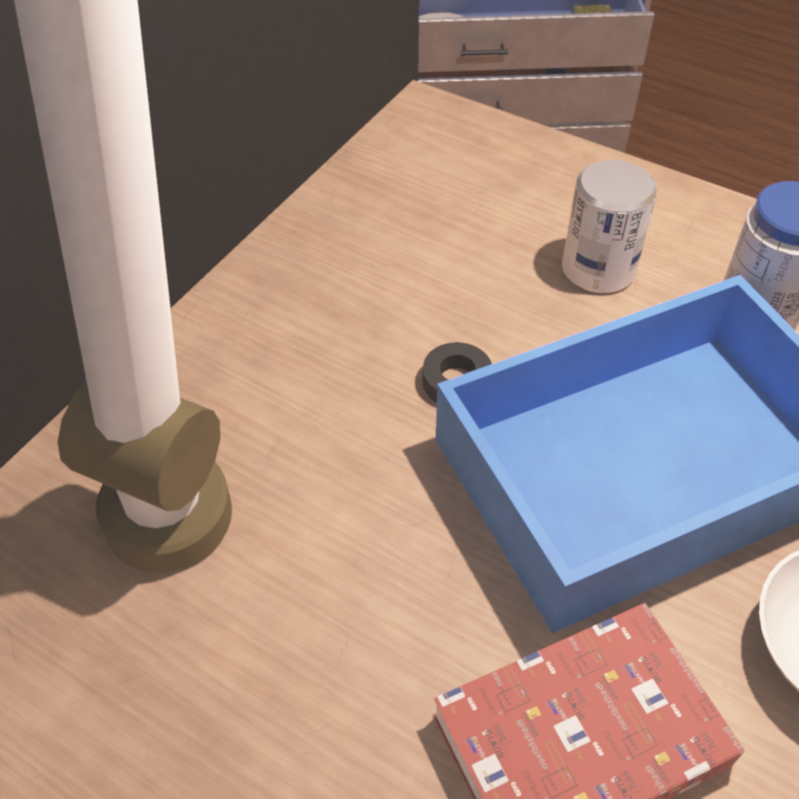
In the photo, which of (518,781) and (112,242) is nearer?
(112,242)

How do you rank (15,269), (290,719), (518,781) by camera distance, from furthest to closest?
(15,269), (290,719), (518,781)

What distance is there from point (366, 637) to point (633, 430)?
0.978 ft

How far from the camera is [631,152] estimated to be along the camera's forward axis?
2.515 m

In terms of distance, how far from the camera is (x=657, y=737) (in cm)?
64.0

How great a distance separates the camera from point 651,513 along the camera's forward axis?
0.782 m

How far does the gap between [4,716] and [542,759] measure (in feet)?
1.241

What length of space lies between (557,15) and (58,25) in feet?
6.108

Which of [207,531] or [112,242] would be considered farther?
[207,531]

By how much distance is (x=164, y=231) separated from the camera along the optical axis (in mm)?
876

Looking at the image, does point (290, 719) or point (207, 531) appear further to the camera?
point (207, 531)

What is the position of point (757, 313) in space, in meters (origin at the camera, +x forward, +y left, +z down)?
(0.835, -0.312, -0.075)

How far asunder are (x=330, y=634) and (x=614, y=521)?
0.246 m

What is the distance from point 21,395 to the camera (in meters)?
0.800

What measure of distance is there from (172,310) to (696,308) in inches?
19.29

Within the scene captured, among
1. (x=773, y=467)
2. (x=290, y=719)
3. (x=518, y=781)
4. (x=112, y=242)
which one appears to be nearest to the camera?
(x=112, y=242)

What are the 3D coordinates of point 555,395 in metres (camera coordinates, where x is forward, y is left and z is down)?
(0.850, -0.139, -0.003)

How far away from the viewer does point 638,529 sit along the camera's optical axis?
30.42 inches

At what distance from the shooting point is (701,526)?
692 mm

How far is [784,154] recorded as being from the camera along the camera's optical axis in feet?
8.224

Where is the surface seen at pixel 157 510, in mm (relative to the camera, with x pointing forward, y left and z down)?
(721, 182, 84)

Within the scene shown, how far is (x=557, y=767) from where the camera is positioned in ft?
2.058

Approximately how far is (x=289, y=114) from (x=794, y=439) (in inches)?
22.66
